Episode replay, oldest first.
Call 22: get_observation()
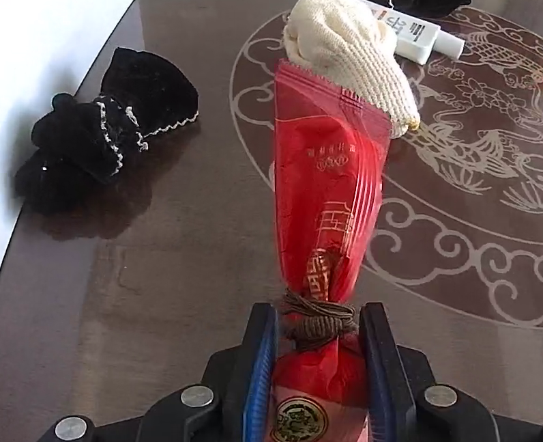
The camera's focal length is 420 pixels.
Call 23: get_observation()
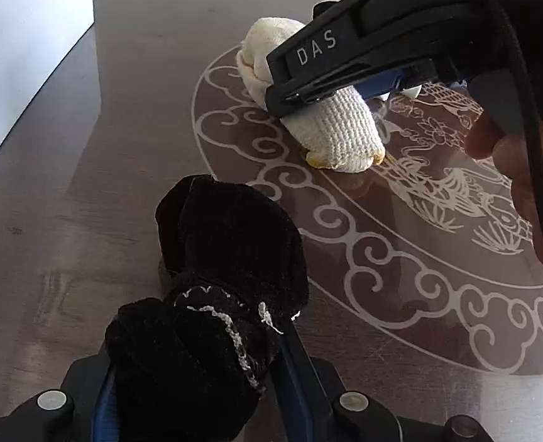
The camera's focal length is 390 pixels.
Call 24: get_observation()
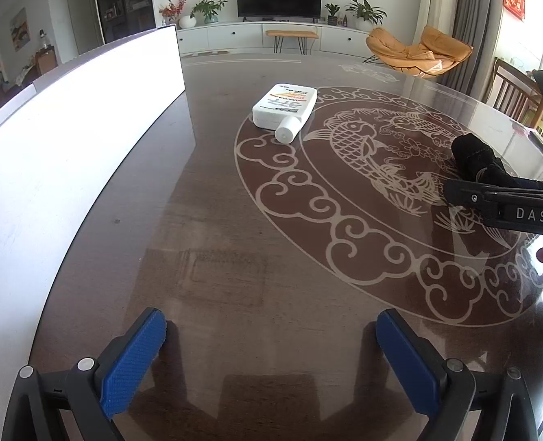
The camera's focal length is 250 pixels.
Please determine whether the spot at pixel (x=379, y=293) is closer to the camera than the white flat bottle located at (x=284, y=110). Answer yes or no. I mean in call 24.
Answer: Yes
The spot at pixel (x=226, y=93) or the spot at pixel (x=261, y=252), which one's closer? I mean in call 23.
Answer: The spot at pixel (x=261, y=252)
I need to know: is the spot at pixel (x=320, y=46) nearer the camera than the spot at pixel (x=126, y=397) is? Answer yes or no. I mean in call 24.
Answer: No
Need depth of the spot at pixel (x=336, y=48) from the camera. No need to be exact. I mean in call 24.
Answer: Approximately 2.13 m
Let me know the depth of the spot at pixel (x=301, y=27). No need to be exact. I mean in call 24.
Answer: Approximately 2.00 m
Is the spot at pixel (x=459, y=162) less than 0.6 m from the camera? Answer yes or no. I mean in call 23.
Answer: Yes
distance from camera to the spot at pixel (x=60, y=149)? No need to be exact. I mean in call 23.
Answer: Approximately 0.17 m
